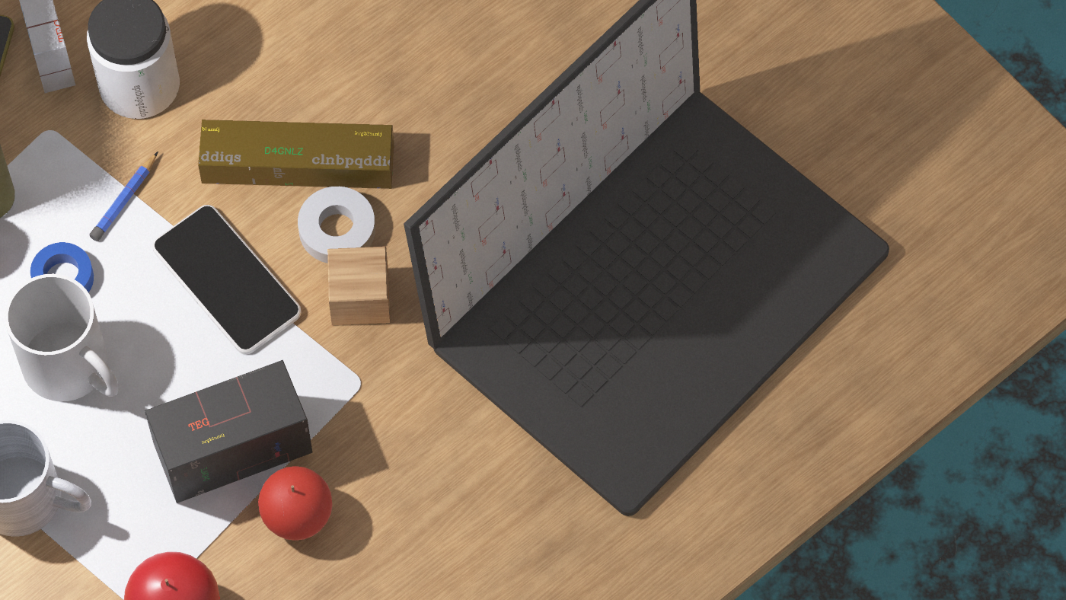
Which of the two, the box at pixel (x=47, y=44) or point (x=1056, y=396), is further from the camera?
a) the box at pixel (x=47, y=44)
b) point (x=1056, y=396)

b

How far is the pencil at pixel (x=122, y=199) from me, looking through this camera?
a) 3 feet
b) 10 feet
c) 5 feet
d) 1 foot

b

Which is closer to the camera if you compare the cube at pixel (x=359, y=285) and point (x=987, y=470)?
a) the cube at pixel (x=359, y=285)
b) point (x=987, y=470)

a

Could you estimate how far the phone at pixel (x=226, y=279) is from the camera?
a) 10 feet
b) 3 feet
c) 1 foot
d) 5 feet

a

Checking: how far is the box at pixel (x=47, y=44) from the phone at pixel (x=226, y=279)?
a) 1 foot
b) 2 feet

a

Need depth of point (x=36, y=239) from the camera.
a) 33 feet
b) 18 feet
c) 10 feet
d) 60 feet

c

Guess how far point (x=543, y=326) is from the lens.
a) 35 feet
b) 10 feet
c) 5 feet
d) 18 feet

b

